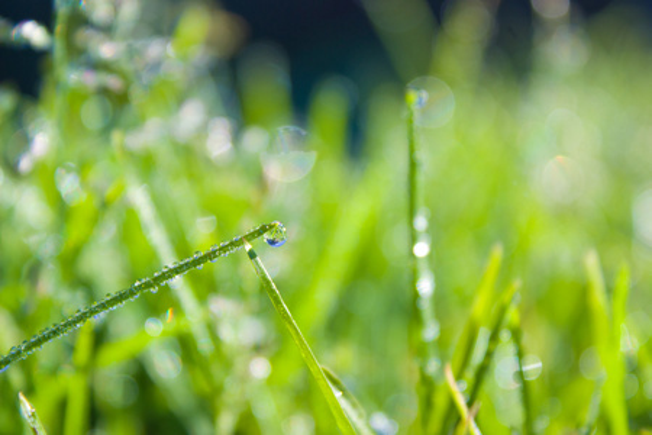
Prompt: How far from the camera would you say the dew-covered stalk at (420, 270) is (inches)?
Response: 5.3 in

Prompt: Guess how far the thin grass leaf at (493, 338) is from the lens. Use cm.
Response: 12.3 cm

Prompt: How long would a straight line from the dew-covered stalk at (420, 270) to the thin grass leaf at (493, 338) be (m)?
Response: 0.016 m

